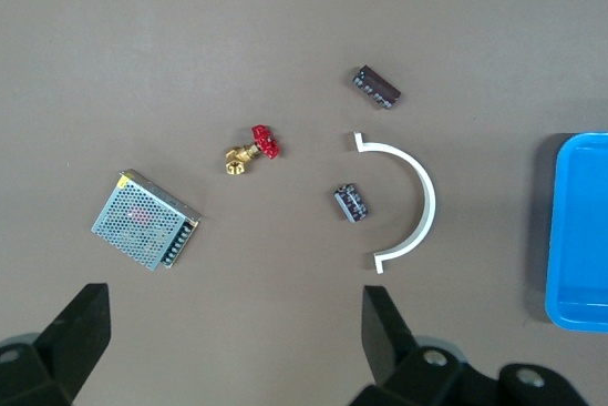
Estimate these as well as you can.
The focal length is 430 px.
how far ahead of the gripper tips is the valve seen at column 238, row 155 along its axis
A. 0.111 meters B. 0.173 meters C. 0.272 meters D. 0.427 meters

D.

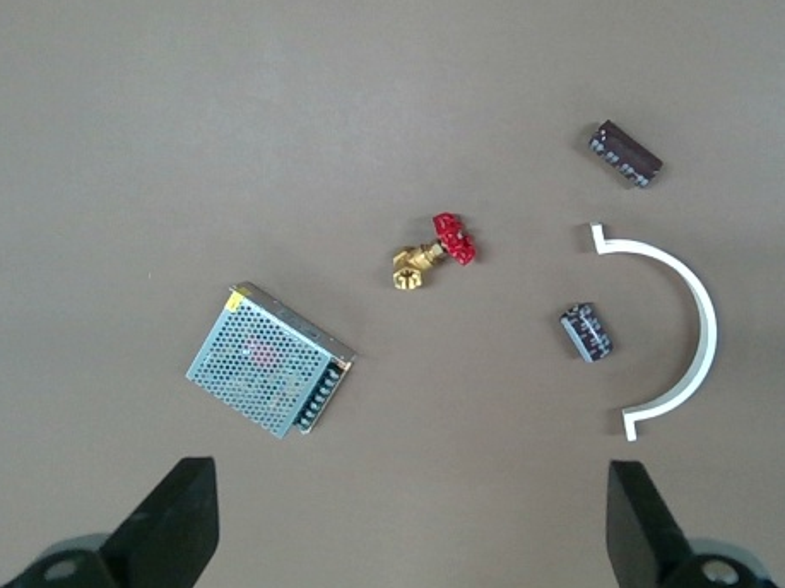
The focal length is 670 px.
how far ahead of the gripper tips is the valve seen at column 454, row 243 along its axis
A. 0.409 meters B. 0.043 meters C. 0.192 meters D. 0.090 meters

A.

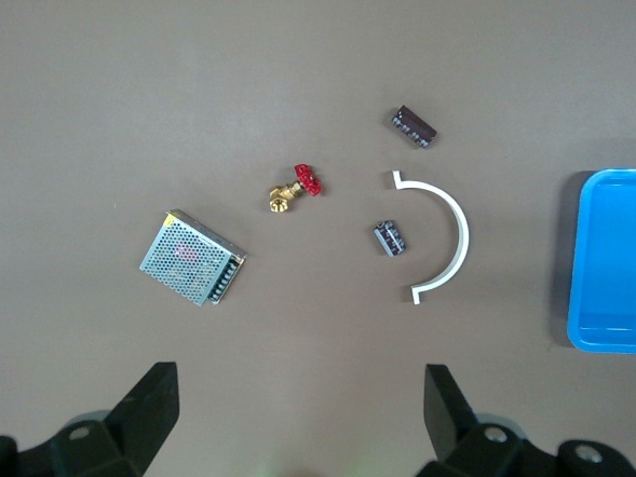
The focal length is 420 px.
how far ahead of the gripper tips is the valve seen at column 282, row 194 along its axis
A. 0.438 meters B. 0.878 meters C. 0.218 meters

A.

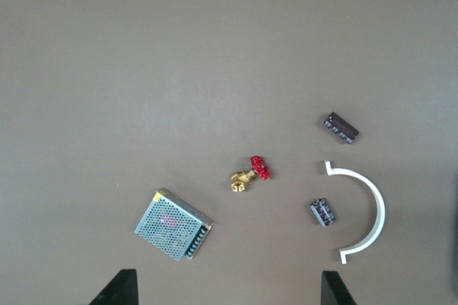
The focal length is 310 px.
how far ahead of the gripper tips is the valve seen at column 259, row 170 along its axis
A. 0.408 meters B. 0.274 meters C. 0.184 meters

A.

